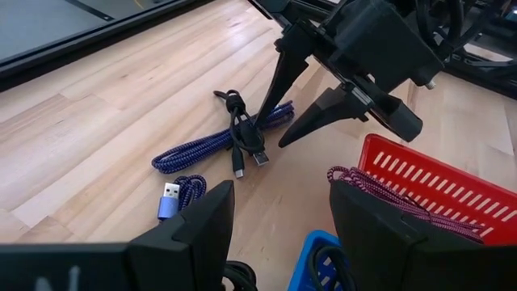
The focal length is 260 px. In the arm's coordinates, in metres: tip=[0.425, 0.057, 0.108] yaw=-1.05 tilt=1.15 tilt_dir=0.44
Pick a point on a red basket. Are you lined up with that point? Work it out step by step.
Red basket: at (451, 192)
Going straight down, the gripper lands at: (246, 284)
Offset right in the picture ≈ 0.169 m
Offset up in the picture ≈ 0.067 m
Picture right, in the arm's axes = (cos(yaw), sin(yaw)) = (cos(-1.05), sin(-1.05)) = (0.498, -0.867)
Picture up, in the arm's axes = (-sin(yaw), cos(yaw)) = (0.867, 0.498)
Move = offset right · picture right + offset up · picture up = 0.169 · (0.498, -0.867) + 0.067 · (0.867, 0.498) = (0.142, -0.113) m
Target = tip + move = (0.425, 0.057) + (0.142, -0.113) = (0.567, -0.056) m
Length of the move = √(0.142² + (-0.113)²) = 0.181 m
Lined up (within 0.02 m)? 0.181 ≥ 0.02, so no
